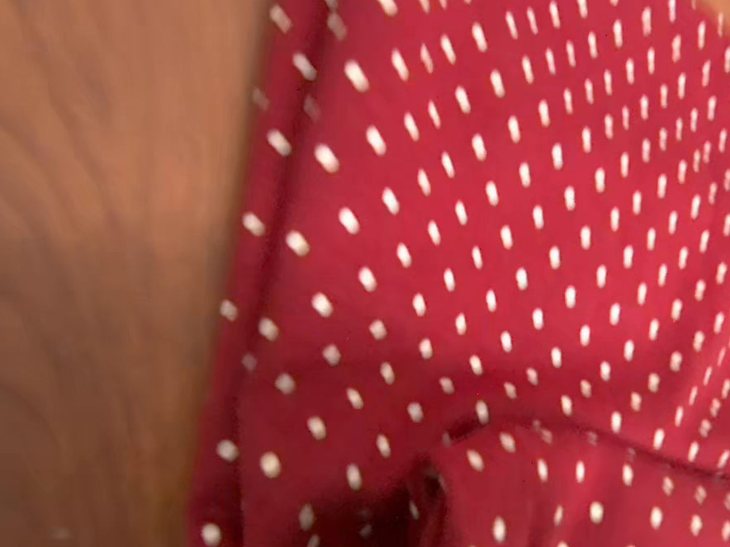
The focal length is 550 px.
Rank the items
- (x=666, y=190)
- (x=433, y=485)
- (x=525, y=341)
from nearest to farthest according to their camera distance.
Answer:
(x=433, y=485) < (x=525, y=341) < (x=666, y=190)

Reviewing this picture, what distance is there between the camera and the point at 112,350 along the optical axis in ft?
0.407

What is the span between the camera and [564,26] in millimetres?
173

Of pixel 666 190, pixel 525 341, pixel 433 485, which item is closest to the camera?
pixel 433 485

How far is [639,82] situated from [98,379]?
18.1cm

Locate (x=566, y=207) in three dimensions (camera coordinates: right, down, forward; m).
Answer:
(0.063, -0.019, 0.164)

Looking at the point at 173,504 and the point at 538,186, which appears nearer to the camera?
the point at 173,504

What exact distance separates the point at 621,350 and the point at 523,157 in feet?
0.218

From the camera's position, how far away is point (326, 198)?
136 millimetres

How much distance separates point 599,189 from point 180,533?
147 millimetres

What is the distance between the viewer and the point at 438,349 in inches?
5.60

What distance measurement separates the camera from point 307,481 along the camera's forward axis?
12.1 centimetres

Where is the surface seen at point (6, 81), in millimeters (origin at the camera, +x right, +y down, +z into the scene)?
(-67, -34, 123)

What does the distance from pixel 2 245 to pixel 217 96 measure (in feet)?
0.168

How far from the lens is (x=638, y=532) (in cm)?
14.5

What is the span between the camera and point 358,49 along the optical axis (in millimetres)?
146

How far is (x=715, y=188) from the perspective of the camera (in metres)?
0.196

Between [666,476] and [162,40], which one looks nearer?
[162,40]

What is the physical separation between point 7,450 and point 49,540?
0.018 m

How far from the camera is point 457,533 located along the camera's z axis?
0.361 feet

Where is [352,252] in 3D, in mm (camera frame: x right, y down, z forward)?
(-2, -4, 136)

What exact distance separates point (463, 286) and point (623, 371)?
0.217 ft

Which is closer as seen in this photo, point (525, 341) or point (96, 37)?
point (96, 37)
